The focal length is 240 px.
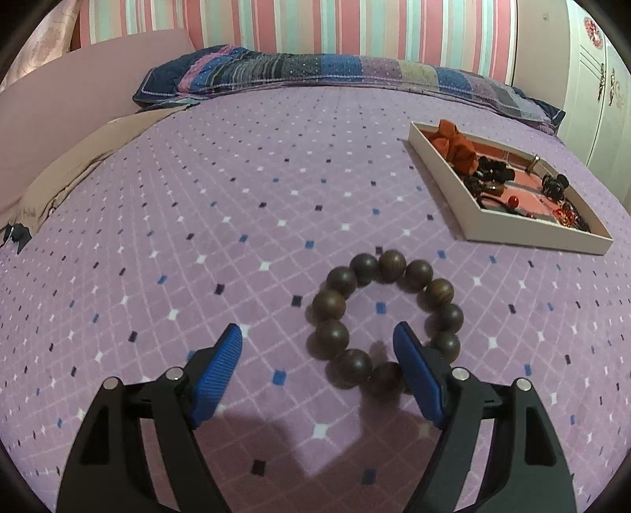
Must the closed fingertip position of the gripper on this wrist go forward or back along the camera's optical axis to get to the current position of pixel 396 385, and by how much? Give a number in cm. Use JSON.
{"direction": "back", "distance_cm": 2.5}

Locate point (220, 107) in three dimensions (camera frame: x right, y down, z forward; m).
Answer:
(-0.288, -0.455, 0.590)

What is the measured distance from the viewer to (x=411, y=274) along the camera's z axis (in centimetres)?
15.1

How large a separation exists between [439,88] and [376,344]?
42.14 inches

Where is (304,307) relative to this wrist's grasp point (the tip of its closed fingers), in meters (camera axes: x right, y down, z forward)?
(-0.007, -0.004, 0.018)

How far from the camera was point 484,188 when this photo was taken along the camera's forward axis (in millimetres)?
242

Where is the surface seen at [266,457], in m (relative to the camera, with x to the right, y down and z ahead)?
(-0.024, 0.095, 0.086)

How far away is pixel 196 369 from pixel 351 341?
0.09m

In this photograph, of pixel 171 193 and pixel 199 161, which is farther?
pixel 199 161

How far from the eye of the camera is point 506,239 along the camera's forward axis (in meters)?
0.18

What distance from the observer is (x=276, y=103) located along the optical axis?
0.57m

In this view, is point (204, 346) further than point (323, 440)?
Yes

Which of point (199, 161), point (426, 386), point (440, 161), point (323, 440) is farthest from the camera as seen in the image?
point (199, 161)

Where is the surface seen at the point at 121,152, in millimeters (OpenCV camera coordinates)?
(-529, -290, 453)

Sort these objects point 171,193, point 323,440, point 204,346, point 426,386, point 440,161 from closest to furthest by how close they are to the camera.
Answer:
point 426,386 < point 323,440 < point 204,346 < point 440,161 < point 171,193

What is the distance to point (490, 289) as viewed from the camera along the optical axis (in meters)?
0.15

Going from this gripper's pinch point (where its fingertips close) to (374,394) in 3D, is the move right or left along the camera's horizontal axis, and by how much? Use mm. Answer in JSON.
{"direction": "right", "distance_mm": 31}

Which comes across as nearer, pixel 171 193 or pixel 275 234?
pixel 275 234

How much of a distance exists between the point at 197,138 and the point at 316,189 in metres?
0.33

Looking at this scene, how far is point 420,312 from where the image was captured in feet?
0.47

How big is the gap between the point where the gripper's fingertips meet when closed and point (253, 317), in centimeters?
4.0

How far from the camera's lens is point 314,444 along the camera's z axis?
0.09m

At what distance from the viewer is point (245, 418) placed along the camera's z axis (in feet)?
0.33

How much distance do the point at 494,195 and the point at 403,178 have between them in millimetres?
129

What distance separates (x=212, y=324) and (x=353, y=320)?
0.286 feet

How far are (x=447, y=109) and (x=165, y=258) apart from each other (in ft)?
2.76

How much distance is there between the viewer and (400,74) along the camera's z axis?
72.9 cm
